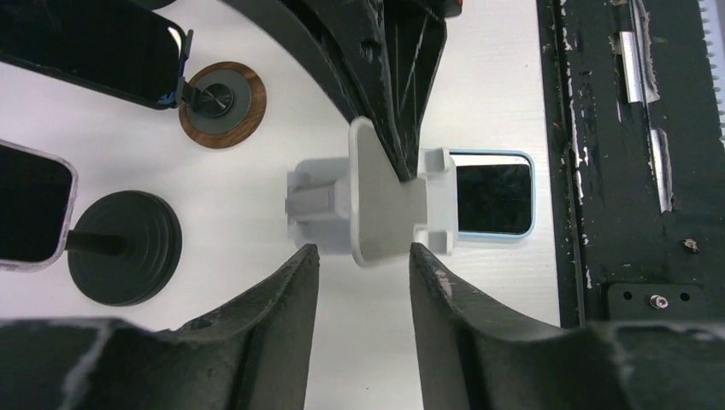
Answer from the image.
Query: As pictured, are the gripper fingers to the right or the left of the phone stand at 124,238?
Result: right
Query: Tell me if the dark phone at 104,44 is on the right or left side of the gripper as shown in the photo.
Result: left
Query: With a forward move of 7.6 cm, do the fingertips end up short of where they'd be level with the dark phone? (Y/N)
Result: Y
Query: Within the camera frame, is the dark phone situated up or down from the phone stand at 124,238?
Result: up
